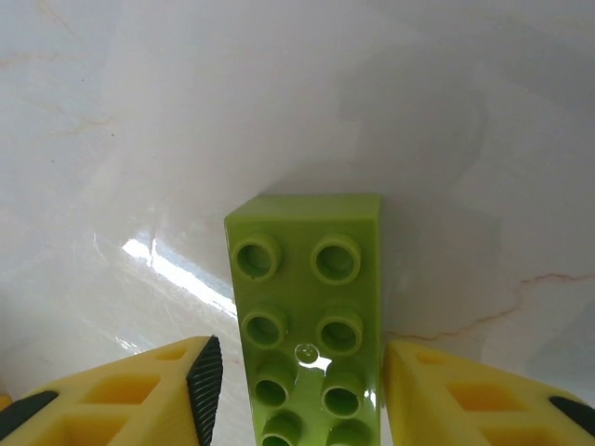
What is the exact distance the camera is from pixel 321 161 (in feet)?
0.28

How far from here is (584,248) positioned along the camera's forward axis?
3.09 inches

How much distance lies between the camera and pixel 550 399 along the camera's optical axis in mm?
63

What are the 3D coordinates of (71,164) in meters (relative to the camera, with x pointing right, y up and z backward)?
(-0.064, 0.017, -0.104)

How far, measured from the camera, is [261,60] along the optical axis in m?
0.08

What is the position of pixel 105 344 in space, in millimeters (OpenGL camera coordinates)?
(-65, -41, -123)

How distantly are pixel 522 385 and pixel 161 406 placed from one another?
0.212 ft

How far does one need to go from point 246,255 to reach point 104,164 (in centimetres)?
5.4

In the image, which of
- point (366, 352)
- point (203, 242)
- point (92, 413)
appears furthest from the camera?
point (203, 242)

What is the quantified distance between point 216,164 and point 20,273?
85mm

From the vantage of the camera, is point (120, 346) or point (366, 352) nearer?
point (366, 352)

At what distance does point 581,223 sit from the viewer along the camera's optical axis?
0.253ft

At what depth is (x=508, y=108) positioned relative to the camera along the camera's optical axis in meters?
0.07

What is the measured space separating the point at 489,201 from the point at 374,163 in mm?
27

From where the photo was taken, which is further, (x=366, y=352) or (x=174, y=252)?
(x=174, y=252)

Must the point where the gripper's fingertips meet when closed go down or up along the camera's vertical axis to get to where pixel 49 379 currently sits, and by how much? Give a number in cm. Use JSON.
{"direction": "down", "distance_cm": 2.6}

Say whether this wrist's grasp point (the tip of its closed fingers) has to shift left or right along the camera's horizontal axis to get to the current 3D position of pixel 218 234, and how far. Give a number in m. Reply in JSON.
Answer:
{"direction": "left", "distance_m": 0.022}

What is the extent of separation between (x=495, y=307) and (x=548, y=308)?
0.01 m

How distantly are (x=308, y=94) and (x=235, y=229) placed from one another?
35mm

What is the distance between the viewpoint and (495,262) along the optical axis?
0.08 metres

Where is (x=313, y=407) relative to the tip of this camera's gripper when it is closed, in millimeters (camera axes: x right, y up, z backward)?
(3, -10, 8)

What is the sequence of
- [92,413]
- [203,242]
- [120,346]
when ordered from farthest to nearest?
[120,346] → [203,242] → [92,413]

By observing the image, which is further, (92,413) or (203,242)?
(203,242)

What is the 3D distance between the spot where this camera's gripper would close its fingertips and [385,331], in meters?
0.02

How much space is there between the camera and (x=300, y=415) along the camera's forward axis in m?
0.09

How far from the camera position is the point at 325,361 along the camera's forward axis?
0.08m

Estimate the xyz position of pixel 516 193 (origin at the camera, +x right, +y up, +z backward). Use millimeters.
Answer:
(48, 6, -78)
